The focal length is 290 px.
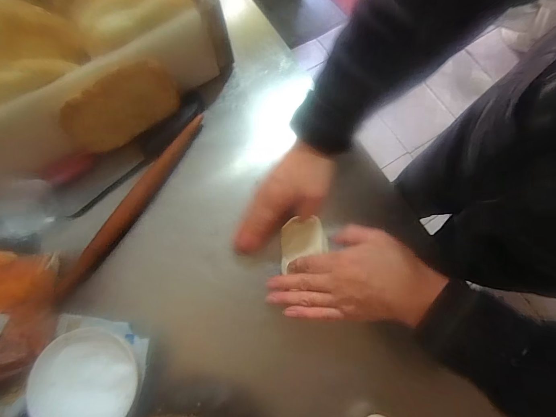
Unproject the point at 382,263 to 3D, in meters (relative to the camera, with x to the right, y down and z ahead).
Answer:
(0.109, 0.058, 0.302)

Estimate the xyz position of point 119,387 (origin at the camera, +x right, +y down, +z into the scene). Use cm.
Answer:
(-18.7, 21.1, 33.9)

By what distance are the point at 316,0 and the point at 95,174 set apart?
1760 millimetres

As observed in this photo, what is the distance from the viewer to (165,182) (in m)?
0.436

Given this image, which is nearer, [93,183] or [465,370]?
[465,370]

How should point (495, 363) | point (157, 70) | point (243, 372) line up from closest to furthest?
1. point (495, 363)
2. point (157, 70)
3. point (243, 372)

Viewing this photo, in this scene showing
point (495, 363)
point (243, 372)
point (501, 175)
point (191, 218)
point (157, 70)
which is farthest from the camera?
point (191, 218)

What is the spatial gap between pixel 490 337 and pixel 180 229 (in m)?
0.410

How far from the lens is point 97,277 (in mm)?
405

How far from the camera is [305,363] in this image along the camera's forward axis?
0.427 meters

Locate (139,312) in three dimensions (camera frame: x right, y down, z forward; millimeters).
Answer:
(-194, 145, 402)

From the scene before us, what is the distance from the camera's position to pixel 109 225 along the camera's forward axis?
16.02 inches

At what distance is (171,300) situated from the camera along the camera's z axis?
0.424 metres

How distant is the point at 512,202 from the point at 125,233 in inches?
19.83

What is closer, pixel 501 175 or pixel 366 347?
pixel 501 175

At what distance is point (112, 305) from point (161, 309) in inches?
2.47

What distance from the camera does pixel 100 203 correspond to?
1.406ft

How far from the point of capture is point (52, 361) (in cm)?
33.4

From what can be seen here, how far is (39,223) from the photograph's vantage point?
1.329 ft

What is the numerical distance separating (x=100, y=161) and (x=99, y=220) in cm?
8.7

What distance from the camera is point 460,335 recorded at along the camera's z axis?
0.291 metres

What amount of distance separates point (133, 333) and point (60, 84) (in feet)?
1.058

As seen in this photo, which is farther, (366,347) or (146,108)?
(366,347)
